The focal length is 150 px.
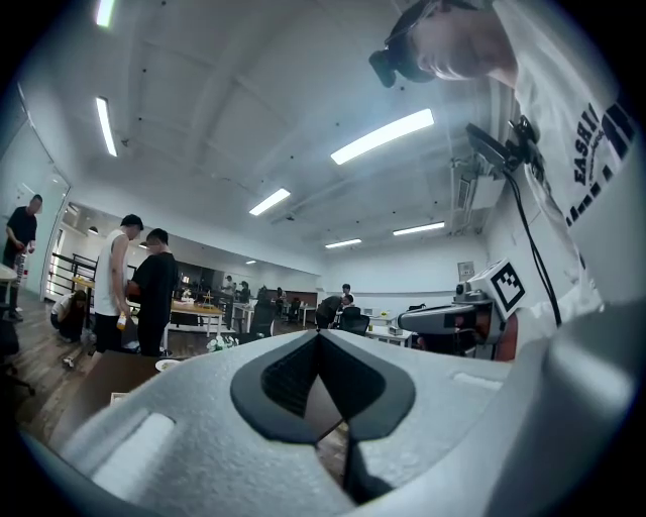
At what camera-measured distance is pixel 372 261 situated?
209.69 inches

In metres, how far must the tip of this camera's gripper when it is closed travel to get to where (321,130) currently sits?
2.92

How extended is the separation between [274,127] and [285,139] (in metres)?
0.29

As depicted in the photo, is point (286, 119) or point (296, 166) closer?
point (286, 119)

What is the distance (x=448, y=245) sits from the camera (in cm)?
381.8

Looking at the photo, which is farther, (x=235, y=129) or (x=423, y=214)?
(x=423, y=214)

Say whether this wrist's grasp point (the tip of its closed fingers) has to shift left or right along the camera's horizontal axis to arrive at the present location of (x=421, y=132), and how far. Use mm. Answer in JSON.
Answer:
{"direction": "right", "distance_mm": 1585}

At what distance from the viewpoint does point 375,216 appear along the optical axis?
158.13 inches

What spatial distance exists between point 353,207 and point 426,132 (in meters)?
2.34

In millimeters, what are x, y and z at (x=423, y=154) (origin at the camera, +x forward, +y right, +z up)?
(2094, 1821, 1800)

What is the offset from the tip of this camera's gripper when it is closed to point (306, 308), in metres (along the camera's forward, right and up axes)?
(6.050, -0.588, -2.110)

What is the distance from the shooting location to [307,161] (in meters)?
2.72

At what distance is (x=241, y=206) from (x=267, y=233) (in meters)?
1.19

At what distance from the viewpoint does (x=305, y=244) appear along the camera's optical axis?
6.07 meters

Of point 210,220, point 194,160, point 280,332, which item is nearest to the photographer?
point 194,160

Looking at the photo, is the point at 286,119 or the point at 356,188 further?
the point at 356,188

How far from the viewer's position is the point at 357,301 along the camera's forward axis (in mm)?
5369

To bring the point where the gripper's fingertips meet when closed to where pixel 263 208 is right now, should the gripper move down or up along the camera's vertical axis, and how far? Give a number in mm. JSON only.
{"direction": "up", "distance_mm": 1024}

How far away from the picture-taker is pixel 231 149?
2460 mm

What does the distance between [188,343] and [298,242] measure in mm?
4599

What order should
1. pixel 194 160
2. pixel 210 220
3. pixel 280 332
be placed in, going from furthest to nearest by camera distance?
pixel 280 332, pixel 210 220, pixel 194 160

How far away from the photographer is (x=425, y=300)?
4007 mm

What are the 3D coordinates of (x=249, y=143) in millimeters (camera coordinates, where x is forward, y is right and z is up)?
(2364, -1339, 2153)

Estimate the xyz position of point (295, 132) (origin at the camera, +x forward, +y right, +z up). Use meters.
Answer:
(2.167, -0.426, 2.121)

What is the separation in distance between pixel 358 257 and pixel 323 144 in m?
4.17

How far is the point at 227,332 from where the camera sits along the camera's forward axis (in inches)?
130.31

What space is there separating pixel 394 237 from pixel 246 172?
15.730 feet
